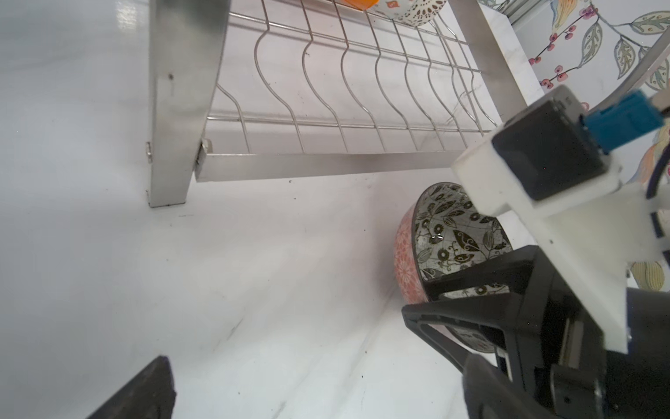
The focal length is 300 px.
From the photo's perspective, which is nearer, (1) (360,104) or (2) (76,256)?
(2) (76,256)

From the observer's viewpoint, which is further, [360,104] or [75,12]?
[360,104]

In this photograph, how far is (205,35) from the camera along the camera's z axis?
0.087 m

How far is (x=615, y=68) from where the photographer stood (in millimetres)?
582

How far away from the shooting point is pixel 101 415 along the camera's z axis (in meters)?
0.068

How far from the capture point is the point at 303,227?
0.224 meters

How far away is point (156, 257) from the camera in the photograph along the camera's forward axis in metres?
0.167

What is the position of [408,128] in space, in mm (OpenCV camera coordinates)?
(77, -81, 319)

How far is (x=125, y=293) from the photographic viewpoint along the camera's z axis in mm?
154

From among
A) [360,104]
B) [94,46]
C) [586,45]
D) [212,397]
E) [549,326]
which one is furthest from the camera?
[586,45]

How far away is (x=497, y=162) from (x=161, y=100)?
0.397 feet

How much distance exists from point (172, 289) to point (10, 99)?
0.428 ft

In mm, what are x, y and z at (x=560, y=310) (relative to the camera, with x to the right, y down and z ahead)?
(99, 41, 136)

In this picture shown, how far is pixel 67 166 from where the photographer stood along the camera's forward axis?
15.7 centimetres

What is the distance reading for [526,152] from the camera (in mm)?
107

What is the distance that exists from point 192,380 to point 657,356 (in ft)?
0.666

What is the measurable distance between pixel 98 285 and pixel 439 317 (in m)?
0.180

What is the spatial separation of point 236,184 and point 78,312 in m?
0.108

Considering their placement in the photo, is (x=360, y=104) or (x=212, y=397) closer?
(x=212, y=397)

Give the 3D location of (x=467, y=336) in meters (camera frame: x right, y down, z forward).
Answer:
(0.072, 0.065, 0.169)

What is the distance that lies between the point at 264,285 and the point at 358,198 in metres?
0.109

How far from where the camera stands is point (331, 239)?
23.3cm

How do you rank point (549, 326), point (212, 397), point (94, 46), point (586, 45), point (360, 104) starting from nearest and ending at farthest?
point (549, 326) < point (212, 397) < point (94, 46) < point (360, 104) < point (586, 45)
